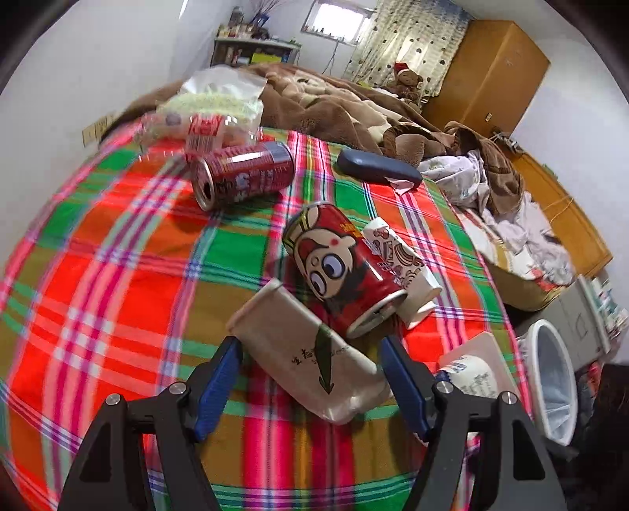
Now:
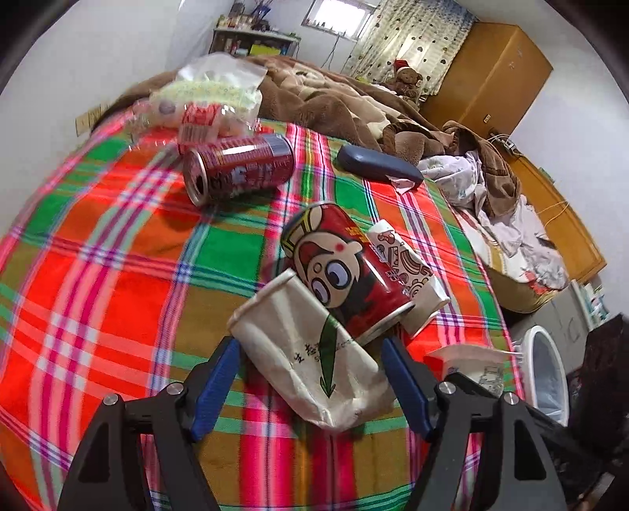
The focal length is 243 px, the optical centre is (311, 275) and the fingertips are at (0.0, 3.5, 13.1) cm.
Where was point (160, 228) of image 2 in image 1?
[171, 231]
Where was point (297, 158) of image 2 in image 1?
[297, 164]
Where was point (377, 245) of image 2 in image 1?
[373, 240]
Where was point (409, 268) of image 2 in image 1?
[403, 260]
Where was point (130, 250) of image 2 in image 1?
[143, 251]
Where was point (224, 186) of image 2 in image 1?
[229, 191]
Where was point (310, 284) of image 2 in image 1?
[309, 277]
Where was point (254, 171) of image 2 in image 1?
[256, 177]
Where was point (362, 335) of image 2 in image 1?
[357, 322]
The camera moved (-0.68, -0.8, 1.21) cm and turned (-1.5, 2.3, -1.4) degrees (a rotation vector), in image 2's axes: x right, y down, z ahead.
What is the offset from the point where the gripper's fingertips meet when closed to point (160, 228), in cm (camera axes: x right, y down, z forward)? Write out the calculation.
Same point in image 1: (171, 231)
Lens distortion: too large to triangulate
Depth: about 14.7 cm
Right of the camera: about -10.8 cm
Down from the camera: about -3.4 cm
From the fingertips = (right, down, depth) - fingertips = (-10.8, -3.4, 14.7) - (0.0, 3.5, 13.1) = (-10.8, -6.9, 1.6) cm
If I closed now, would that point be between the fingertips? no
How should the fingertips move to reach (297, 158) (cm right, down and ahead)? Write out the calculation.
Same point in image 1: (297, 164)
Lens distortion: small
With the camera's turn undone = (297, 164) rotated by (1.5, -2.3, 1.4) degrees = (290, 155)
Disparity in x = 290 - 297 = -7 px, too small to triangulate
Depth: about 25.5 cm
Right of the camera: about -1.7 cm
Down from the camera: about -13.4 cm
From the fingertips = (right, down, depth) - fingertips = (-1.7, -13.4, 25.5) - (0.0, 3.5, 13.1) = (-1.7, -16.9, 12.4) cm
If I closed now, would that point be between the fingertips? no
